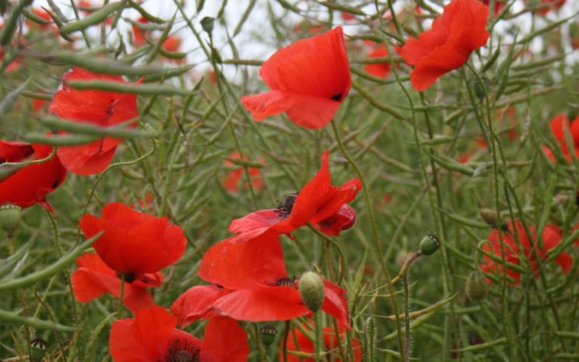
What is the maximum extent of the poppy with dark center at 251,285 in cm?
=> 7.6 cm
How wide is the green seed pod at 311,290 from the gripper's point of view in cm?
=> 1.0 cm
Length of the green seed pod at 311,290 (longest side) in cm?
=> 1.7 cm
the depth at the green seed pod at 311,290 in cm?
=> 49.3 cm
